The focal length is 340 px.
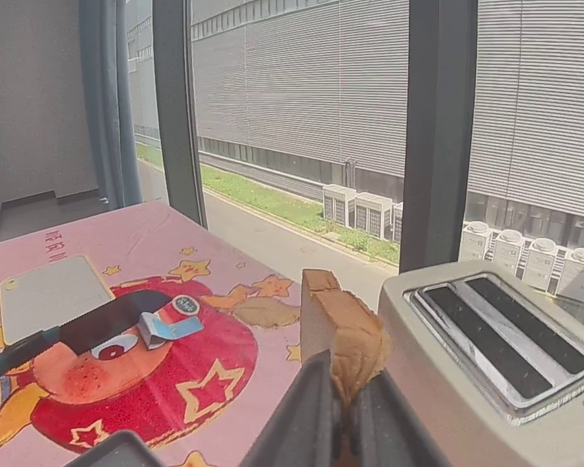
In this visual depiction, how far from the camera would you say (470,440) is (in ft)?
0.543

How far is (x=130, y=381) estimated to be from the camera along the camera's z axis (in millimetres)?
399

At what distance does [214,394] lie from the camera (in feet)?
1.252

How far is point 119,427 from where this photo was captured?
0.337 m

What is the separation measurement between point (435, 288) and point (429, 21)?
1.607 ft

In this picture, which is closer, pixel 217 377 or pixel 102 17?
pixel 217 377

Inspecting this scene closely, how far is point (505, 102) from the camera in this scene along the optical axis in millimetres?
513

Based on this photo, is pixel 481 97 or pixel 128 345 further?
pixel 481 97

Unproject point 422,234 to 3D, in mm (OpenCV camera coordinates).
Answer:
(260, 6, 647)

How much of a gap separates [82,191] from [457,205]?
3822mm

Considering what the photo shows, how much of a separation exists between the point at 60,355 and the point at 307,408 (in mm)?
506

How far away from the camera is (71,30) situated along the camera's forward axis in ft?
9.055

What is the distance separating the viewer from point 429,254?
26.03 inches

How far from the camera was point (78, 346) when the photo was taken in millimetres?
429

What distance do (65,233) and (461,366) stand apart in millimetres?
942

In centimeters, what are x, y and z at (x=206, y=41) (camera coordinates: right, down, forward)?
(-40.8, -83.3, 134.8)

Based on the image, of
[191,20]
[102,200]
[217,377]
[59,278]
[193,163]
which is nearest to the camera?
[217,377]
